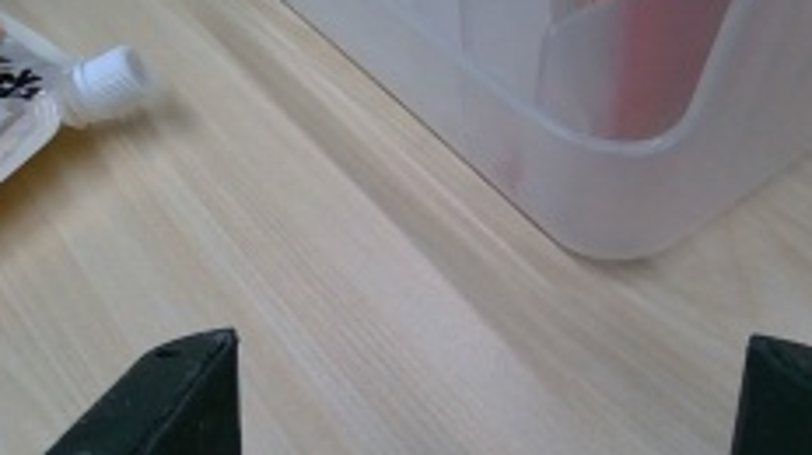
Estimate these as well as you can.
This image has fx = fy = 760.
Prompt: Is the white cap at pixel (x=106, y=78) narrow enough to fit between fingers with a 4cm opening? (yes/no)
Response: yes

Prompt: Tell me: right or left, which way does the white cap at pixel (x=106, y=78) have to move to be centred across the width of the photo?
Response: right

